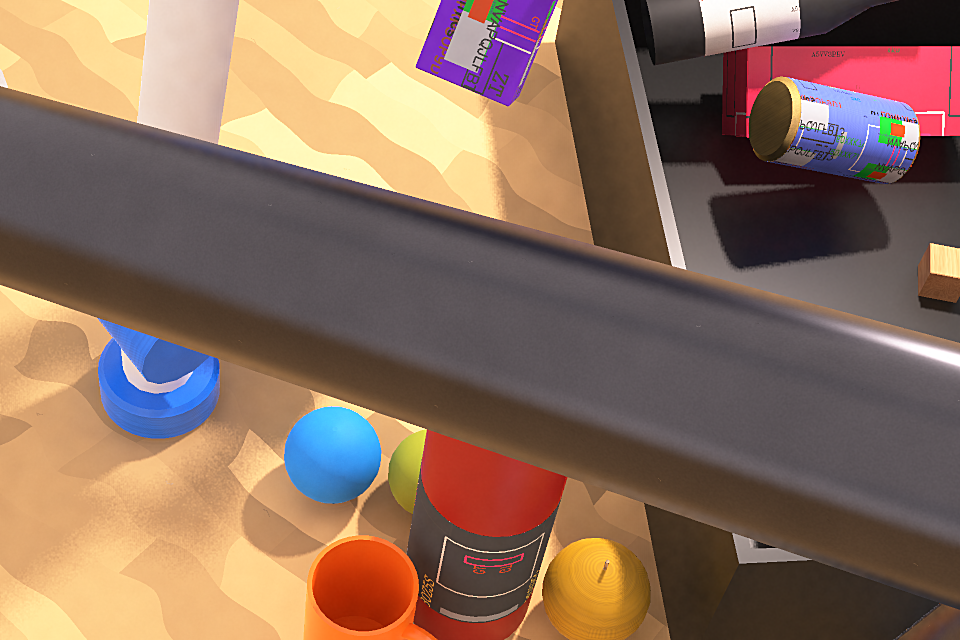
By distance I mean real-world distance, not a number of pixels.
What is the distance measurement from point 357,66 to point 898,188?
46.6cm

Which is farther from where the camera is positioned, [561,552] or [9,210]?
[561,552]

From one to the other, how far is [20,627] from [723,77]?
28.31 inches

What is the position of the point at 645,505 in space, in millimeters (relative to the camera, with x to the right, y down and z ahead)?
(118, 132, 1201)

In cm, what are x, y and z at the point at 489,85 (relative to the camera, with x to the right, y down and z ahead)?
(0.6, -15.3, 110.2)

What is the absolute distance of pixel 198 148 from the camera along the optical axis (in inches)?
22.71

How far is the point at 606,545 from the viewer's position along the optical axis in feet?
3.642

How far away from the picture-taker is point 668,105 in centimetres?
143.7

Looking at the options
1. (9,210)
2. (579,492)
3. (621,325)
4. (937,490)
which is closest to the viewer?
(937,490)

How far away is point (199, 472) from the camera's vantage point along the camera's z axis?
1178 mm

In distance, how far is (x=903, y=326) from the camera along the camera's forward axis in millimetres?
1323

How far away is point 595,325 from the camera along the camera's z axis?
48.7 cm

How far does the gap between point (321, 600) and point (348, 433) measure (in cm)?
11.7

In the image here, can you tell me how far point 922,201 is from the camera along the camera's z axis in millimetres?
1405

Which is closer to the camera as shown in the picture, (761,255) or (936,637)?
(936,637)

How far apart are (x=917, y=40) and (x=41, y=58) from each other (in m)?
0.763

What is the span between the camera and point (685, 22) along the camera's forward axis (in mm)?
1309
